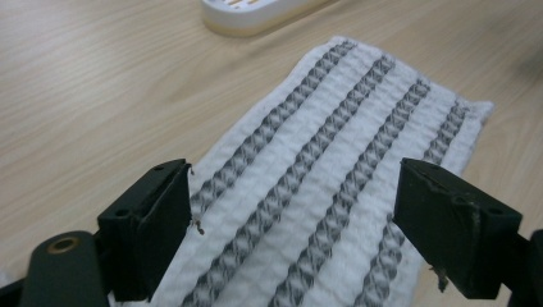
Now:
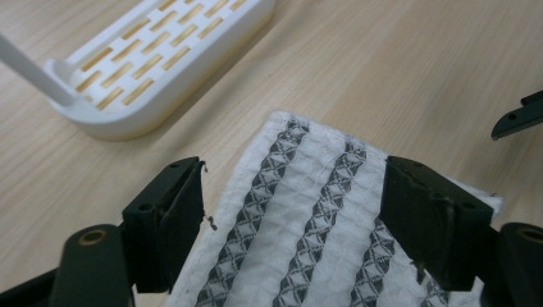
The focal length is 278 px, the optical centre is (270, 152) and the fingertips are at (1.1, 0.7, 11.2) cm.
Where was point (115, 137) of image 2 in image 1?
[229, 30]
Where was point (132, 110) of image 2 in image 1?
[251, 9]
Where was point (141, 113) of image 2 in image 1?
[256, 13]
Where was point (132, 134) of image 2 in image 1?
[241, 30]
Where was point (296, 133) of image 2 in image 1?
[347, 47]
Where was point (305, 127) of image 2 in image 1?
[354, 45]
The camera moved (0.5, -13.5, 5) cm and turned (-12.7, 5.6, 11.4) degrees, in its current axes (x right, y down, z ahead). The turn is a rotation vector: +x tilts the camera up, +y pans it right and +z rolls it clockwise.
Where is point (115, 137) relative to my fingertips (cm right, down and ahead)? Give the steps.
In image 1: (229, 30)
Lens distortion: small
Without the rotation = (229, 30) rotated by (12.7, -5.6, -11.4) degrees = (159, -41)
Disparity in y = -41 - 137 = -178 px
Pixels from centre = -41 - 152 = -193 px
Depth = (focal length × move down - pixels from centre × move ahead) / disparity = (278 × (-13.5) - (-193) × 5) / (-178) = (-3753 - (-965)) / (-178) = -2788 / (-178) = 15.7 cm
Right of the camera = (x - centre x) × depth / focal length = (115 - 270) × 15.7 / 278 = -8.8 cm
Down from the camera = (y - centre y) × depth / focal length = (137 - 152) × 15.7 / 278 = -0.8 cm
Offset = (right, down, depth) - fingertips = (-8.8, -0.8, 15.7) - (1.1, 0.7, 11.2) = (-9.9, -1.5, 4.5) cm
Would closing now pinch that exact spot? no
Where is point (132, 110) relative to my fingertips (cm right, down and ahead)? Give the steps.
In image 1: (251, 9)
Lens distortion: small
Without the rotation = (251, 9) rotated by (12.7, -5.6, -11.4) degrees = (178, -73)
Disparity in y = -73 - 110 = -183 px
Pixels from centre = -73 - 152 = -225 px
Depth = (focal length × move down - pixels from centre × move ahead) / disparity = (278 × (-13.5) - (-225) × 5) / (-183) = (-3753 - (-1125)) / (-183) = -2628 / (-183) = 14.4 cm
Right of the camera = (x - centre x) × depth / focal length = (132 - 270) × 14.4 / 278 = -7.1 cm
Down from the camera = (y - centre y) × depth / focal length = (110 - 152) × 14.4 / 278 = -2.2 cm
Offset = (right, down, depth) - fingertips = (-7.1, -2.2, 14.4) - (1.1, 0.7, 11.2) = (-8.2, -2.9, 3.2) cm
Would closing now pinch that exact spot? no
